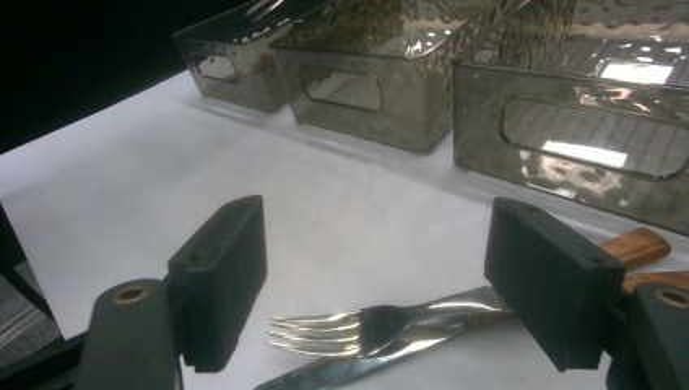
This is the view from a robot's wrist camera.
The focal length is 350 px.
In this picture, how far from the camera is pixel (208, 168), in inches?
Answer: The camera is 12.5 in from pixel (208, 168).
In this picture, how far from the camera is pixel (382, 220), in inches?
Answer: The camera is 9.0 in from pixel (382, 220).
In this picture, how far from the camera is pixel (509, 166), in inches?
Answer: The camera is 8.6 in from pixel (509, 166).
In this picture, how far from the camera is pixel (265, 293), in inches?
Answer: The camera is 8.0 in from pixel (265, 293).
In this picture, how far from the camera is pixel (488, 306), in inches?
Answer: The camera is 6.4 in from pixel (488, 306).
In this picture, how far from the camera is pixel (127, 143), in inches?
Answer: The camera is 15.3 in from pixel (127, 143).
